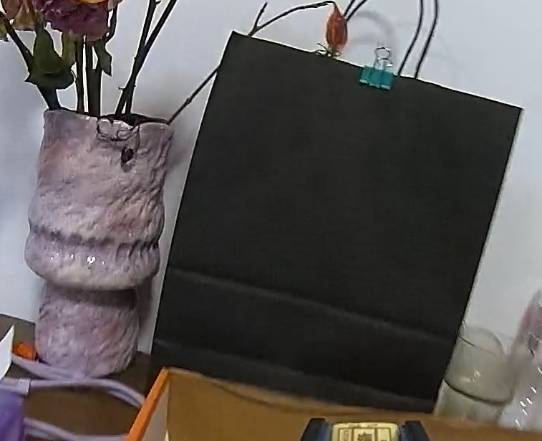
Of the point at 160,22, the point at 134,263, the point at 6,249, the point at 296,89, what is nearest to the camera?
the point at 160,22

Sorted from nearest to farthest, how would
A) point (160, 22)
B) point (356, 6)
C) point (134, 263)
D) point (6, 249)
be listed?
point (160, 22) < point (134, 263) < point (356, 6) < point (6, 249)

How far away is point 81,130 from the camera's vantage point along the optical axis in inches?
17.03

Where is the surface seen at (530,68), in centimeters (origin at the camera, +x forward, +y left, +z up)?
(50.4, -26.5, 17.0)

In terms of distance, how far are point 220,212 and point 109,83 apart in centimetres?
23.0

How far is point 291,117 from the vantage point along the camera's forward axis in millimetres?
440

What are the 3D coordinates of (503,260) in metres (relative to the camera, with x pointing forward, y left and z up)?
(0.536, -0.249, -0.039)

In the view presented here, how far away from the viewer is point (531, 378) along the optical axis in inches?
19.57

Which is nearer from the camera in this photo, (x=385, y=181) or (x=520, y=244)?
(x=385, y=181)

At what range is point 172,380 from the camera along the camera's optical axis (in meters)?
0.391

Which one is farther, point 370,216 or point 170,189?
point 170,189

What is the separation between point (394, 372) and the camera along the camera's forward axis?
17.39 inches

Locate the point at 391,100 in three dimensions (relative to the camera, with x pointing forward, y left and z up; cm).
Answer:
(43.4, -9.7, 10.3)

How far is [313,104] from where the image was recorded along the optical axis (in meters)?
0.440

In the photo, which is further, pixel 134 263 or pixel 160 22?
pixel 134 263

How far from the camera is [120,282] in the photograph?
467 mm

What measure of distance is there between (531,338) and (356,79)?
0.326 m

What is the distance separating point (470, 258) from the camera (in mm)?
417

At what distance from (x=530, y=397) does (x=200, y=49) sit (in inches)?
20.09

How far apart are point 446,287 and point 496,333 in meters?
0.178

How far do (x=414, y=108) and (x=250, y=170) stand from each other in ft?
0.472

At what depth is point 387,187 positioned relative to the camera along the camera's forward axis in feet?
1.420

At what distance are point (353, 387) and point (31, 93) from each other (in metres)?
0.483
